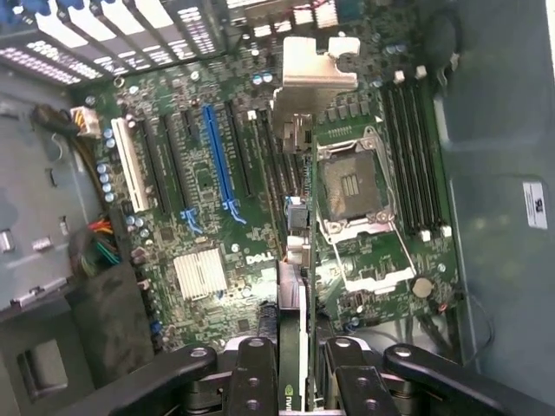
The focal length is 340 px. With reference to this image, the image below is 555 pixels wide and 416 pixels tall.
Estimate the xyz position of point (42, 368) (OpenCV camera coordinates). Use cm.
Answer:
(-14.4, 9.6, 20.7)

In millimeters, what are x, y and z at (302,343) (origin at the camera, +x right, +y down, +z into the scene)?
(10, 50, 130)

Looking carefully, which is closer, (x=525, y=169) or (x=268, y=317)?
(x=268, y=317)

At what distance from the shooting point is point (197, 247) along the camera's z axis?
0.331 meters

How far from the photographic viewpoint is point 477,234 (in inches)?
11.61

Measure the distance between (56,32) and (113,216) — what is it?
151 mm

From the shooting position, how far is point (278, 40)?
30.8 cm

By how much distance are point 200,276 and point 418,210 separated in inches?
8.58

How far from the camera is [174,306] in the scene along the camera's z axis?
13.29 inches

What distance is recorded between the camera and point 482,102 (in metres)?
0.251

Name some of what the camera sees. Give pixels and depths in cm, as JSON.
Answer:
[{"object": "gpu", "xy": [295, 312], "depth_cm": 13.5}]

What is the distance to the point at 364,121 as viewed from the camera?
0.320 meters

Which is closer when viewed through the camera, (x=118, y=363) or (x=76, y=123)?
(x=118, y=363)

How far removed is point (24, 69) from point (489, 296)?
1.370ft

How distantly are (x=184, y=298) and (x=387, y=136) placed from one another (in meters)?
0.248

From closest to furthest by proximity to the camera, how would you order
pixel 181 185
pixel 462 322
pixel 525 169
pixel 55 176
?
1. pixel 525 169
2. pixel 55 176
3. pixel 181 185
4. pixel 462 322

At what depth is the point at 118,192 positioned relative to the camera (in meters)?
0.324

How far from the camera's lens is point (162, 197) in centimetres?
32.0
